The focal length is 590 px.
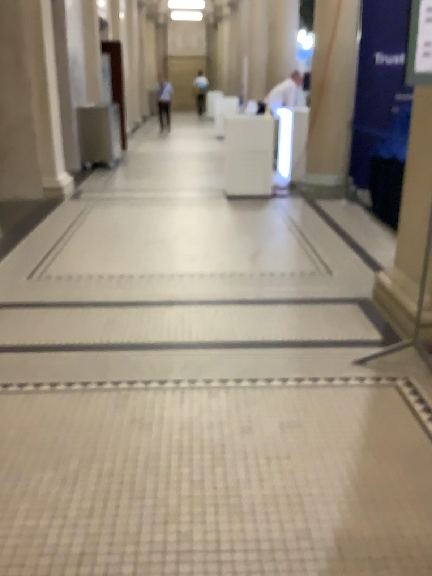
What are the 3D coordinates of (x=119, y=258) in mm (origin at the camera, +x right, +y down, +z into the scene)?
(-817, -250, 4951)

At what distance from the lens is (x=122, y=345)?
3.38 metres

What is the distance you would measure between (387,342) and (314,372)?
582 millimetres

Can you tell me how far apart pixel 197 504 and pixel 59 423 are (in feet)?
2.70

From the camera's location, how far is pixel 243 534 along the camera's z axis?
1.96 meters

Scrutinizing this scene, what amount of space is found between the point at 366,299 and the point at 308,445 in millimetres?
1862

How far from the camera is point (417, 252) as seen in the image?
3.25m

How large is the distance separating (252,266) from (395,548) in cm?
305

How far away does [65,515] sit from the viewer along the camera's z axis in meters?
2.05

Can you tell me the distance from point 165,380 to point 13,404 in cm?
74

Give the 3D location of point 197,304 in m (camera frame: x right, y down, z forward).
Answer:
(-0.12, 0.11, 4.01)

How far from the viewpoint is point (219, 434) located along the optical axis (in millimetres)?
2521

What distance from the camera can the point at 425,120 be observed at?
2.83 meters

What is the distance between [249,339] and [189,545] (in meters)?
1.66

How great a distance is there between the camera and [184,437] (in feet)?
8.21

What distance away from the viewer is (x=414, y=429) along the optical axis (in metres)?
2.55

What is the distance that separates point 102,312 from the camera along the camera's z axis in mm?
3860

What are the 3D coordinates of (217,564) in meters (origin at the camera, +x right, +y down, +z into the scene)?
(0.00, 0.87, 1.84)
